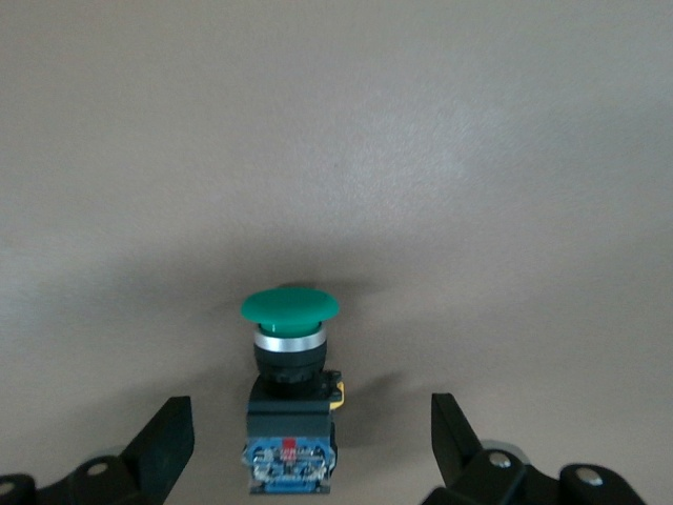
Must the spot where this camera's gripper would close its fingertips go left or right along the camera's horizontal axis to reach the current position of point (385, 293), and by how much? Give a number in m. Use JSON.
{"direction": "right", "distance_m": 0.031}

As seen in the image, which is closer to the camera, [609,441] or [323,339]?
[323,339]

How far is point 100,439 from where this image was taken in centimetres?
18.2

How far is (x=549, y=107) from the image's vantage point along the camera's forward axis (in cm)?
17.5

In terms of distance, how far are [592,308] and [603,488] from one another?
0.111 metres

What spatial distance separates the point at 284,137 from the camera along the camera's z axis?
173 mm

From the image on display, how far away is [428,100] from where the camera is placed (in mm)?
173

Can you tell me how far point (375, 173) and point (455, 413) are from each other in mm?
100

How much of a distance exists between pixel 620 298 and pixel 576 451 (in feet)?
0.245

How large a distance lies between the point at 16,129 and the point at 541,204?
0.745ft

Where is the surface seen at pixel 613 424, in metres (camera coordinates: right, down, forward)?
(0.128, 0.079, 0.188)

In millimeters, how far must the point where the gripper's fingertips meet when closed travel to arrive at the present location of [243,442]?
46

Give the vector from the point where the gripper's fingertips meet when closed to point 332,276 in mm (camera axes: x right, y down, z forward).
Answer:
(8, -50, 15)

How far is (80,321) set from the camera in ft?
0.583

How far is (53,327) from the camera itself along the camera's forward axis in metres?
0.178

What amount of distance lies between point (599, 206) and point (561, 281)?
0.037 meters

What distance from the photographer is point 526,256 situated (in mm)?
180

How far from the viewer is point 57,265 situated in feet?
0.575

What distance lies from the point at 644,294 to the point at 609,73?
3.90 inches

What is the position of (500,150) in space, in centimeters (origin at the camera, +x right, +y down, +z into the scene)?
(7.0, -4.5, 17.6)

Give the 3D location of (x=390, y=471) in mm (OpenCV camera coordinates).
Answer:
(24, 101, 187)

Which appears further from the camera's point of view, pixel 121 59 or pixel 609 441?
pixel 609 441

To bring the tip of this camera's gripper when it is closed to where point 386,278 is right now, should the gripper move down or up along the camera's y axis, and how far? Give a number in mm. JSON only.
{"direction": "up", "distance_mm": 49}

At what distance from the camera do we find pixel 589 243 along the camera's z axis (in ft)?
0.591
